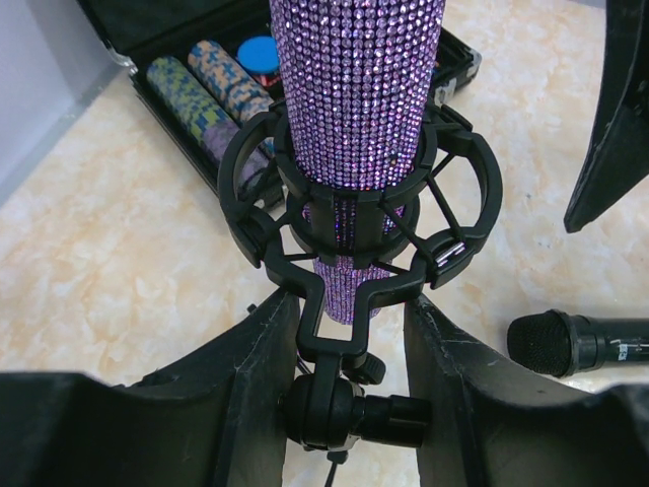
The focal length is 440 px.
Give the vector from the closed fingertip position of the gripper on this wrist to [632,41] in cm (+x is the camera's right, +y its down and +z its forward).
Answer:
(13.6, -11.5, 4.7)

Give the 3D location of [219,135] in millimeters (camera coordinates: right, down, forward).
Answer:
(-92, -95, 390)

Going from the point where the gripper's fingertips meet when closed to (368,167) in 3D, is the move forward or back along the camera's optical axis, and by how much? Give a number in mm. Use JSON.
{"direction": "back", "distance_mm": 26}

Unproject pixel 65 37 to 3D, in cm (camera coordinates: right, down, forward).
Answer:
(-26.7, -21.3, 46.3)

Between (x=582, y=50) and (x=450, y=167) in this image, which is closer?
(x=450, y=167)

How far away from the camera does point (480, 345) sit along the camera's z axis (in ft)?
0.31

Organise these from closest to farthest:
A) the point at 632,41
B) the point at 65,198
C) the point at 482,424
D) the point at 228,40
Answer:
the point at 482,424, the point at 632,41, the point at 65,198, the point at 228,40

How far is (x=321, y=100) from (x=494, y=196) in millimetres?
73

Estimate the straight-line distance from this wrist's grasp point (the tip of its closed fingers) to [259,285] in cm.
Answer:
23.5

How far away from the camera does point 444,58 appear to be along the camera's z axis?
0.45 m

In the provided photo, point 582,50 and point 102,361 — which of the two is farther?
point 582,50

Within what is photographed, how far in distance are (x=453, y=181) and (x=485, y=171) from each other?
0.27 m

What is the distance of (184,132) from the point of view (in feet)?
1.35

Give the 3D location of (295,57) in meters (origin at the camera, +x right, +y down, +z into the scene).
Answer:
(-0.007, -0.043, 0.102)

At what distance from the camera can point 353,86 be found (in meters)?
0.10

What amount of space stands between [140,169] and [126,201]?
3.6cm

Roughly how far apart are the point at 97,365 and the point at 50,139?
0.26 metres

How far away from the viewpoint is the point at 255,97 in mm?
411

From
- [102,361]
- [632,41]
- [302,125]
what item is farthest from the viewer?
[102,361]

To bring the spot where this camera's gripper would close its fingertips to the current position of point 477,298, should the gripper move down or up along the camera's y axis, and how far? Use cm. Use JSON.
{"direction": "down", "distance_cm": 2.7}

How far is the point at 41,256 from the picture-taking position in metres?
0.39

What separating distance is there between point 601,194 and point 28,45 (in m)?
0.51

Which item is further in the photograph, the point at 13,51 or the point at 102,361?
the point at 13,51

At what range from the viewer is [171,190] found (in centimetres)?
42.1

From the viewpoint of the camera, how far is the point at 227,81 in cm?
42.1

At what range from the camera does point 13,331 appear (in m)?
0.36

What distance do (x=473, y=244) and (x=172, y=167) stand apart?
0.36 m
